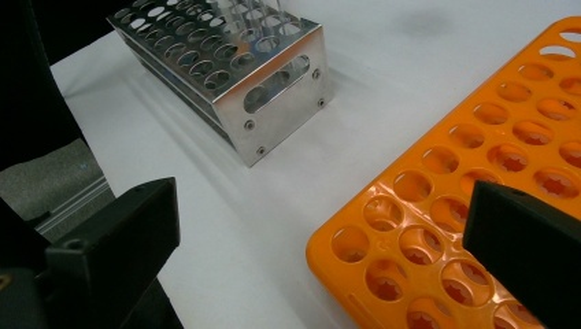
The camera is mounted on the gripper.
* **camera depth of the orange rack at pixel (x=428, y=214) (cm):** 14.3
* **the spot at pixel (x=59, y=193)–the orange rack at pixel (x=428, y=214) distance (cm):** 155.5
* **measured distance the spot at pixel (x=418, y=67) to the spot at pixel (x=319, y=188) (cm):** 15.4
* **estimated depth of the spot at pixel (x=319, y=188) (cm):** 22.3
